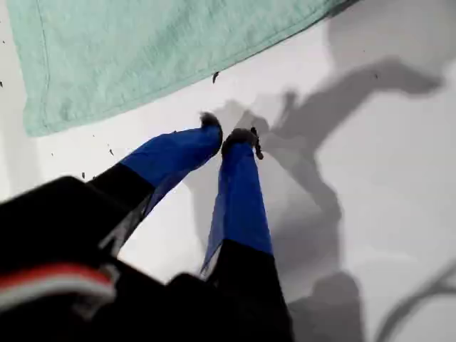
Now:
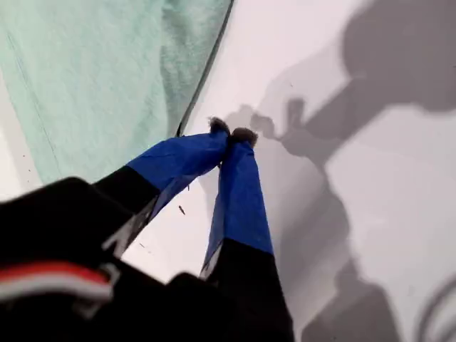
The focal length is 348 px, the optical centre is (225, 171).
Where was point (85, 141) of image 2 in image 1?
[79, 34]
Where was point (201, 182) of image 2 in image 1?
hidden
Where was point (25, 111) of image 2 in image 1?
out of view
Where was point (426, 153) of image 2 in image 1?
out of view
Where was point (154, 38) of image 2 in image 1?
out of view
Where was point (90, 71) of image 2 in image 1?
out of view
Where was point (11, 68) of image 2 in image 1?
out of view
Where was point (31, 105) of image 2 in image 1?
out of view
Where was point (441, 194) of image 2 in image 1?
out of view
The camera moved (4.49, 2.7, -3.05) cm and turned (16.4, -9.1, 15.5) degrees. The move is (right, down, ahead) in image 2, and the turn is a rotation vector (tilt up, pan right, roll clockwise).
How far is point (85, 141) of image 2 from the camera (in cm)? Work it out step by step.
In image 1: (79, 34)
Lens distortion: small
Without the rotation = (79, 34) rotated by (-16.4, 9.1, -15.5) degrees = (131, 175)
Parallax in x = 131 - 85 = 46 px
Pixels from centre = 131 - 225 = -94 px
Depth = (focal length · move right - pixels from centre · move ahead) / parallax = (348 · 4.49 - (-94) · (-3.05)) / 46 = (1562.52 - 286.7) / 46 = 1275.82 / 46 = 27.7 cm
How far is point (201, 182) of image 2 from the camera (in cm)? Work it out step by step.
In image 1: hidden, so can't triangulate
Depth by eye ≈ 22.4 cm
